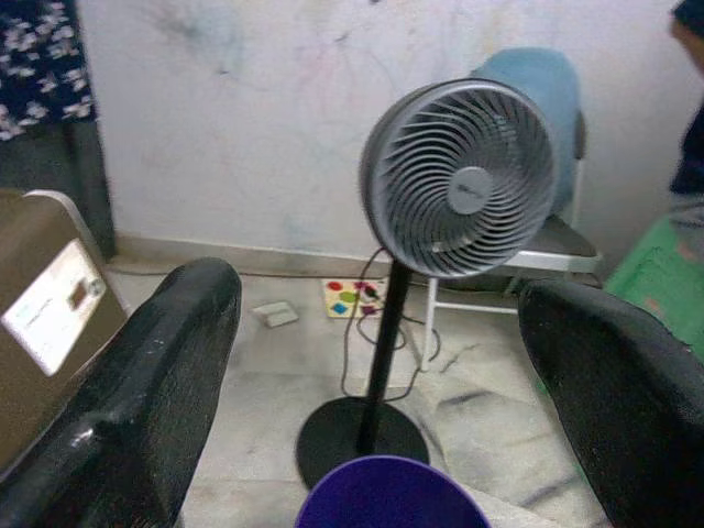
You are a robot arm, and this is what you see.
When the spot at <495, 397> and the spot at <91, 305> are compared by distance to the camera, the closer is the spot at <91, 305>.
The distance between the lens and the spot at <447, 381> is 47 in.
From where the picture was taken, the spot at <306, 381> is about 44 in away.
The camera depth at the spot at <617, 429> is 3 in.
The spot at <624, 264> appears at a camera distance of 40 in.
From the viewpoint of this photo, the spot at <491, 133> is 22 in away.
